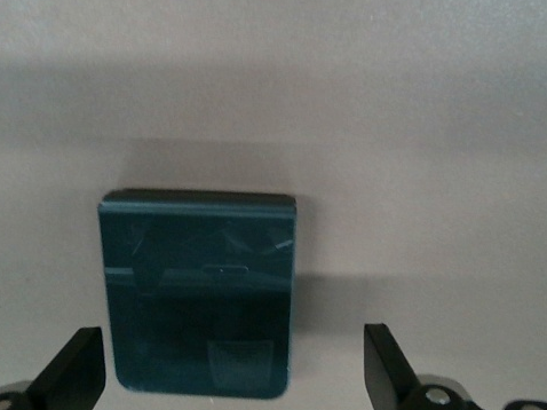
> With the gripper opened to 30 millimetres, will the black phone fit between the fingers? Format: JSON
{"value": false}
> Need depth of the black phone from the camera. Report lengths in mm. Format: JSON
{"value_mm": 161}
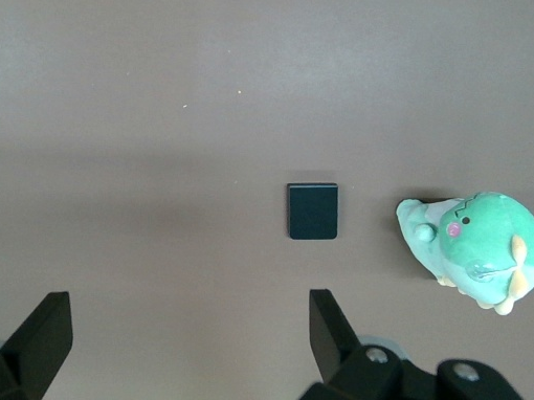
> With the gripper opened to 50 millimetres, will the phone fit between the fingers? Format: JSON
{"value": false}
> Need depth of the phone from the camera. Report lengths in mm. Format: JSON
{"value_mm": 600}
